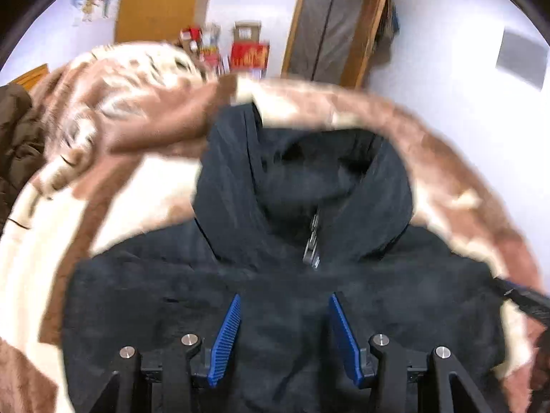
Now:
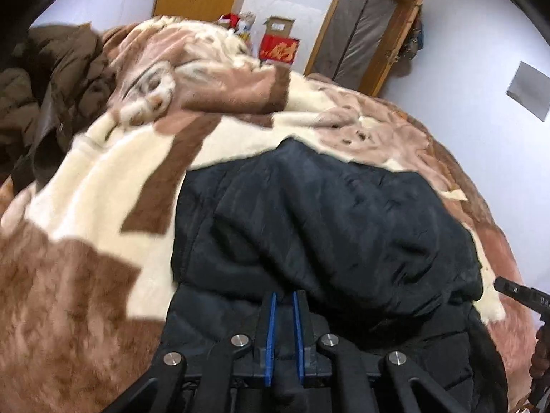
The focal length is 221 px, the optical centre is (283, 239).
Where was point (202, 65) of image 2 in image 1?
[123, 97]
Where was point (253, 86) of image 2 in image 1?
[184, 108]
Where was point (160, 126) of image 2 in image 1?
[78, 189]
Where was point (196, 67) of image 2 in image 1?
[116, 101]
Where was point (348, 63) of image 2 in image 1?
[325, 60]
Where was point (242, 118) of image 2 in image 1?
[169, 153]
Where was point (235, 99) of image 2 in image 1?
[163, 129]
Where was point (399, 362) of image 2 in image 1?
on the gripper
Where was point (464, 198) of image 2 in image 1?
[476, 202]
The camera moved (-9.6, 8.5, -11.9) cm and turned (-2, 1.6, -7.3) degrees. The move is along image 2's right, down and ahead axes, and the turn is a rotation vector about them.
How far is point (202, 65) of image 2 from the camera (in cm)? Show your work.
Match in image 1: (123, 97)
Lens distortion: too large to triangulate
Depth ≈ 38.1 cm
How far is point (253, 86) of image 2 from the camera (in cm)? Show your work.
Match in image 1: (184, 108)
Lens distortion: too large to triangulate
Depth ≈ 45.2 cm
